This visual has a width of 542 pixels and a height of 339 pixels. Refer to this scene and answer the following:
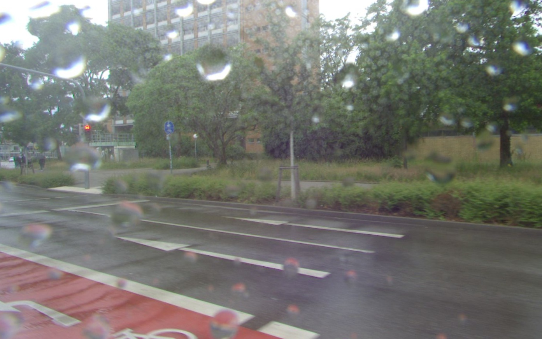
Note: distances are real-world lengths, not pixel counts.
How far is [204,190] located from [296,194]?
394cm

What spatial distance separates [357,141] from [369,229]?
20280 millimetres

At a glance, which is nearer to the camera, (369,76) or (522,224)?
(522,224)

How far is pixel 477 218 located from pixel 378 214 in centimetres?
230

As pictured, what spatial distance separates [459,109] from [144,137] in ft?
59.7

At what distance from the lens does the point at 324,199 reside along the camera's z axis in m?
10.7

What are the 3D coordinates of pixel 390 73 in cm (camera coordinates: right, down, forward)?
(441, -338, 1362)

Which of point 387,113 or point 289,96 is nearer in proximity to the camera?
point 289,96

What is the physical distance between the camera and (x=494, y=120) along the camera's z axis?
16485 mm

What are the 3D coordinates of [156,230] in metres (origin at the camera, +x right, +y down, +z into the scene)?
(-2.43, 1.26, 8.46)

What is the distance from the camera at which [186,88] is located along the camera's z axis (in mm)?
23181

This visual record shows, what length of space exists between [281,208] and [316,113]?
53.2ft

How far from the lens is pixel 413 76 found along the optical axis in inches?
546

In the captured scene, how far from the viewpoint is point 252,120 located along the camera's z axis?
23821 mm

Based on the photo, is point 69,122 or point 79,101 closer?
point 69,122

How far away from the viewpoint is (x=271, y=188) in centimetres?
1239

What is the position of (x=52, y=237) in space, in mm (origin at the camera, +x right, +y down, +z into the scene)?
(-4227, 1270, 7875)

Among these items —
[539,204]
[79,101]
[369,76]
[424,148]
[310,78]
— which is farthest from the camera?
[79,101]

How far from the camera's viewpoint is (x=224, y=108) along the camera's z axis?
29.0 m

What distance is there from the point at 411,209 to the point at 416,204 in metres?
0.17

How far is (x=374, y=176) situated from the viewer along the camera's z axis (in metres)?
16.8

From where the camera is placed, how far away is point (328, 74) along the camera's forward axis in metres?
11.1

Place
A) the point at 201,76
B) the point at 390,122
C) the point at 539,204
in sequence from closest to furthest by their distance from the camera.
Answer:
the point at 539,204, the point at 390,122, the point at 201,76
